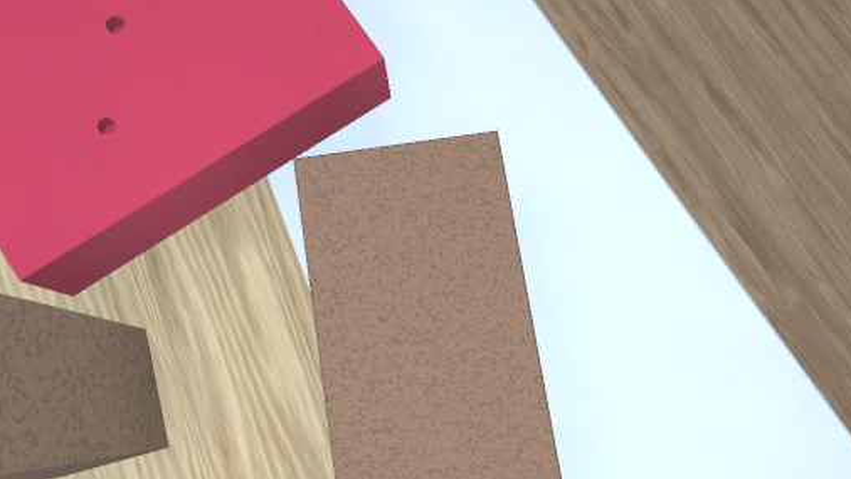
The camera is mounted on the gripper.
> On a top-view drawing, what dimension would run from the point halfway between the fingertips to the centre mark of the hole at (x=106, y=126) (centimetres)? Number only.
18
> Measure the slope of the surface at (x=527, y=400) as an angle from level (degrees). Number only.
0
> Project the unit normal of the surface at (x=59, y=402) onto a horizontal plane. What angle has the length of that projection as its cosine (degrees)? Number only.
0
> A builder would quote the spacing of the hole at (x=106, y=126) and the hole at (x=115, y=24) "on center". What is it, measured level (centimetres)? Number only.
4
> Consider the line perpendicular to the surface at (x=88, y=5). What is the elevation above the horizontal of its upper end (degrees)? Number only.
90
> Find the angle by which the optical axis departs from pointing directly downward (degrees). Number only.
14
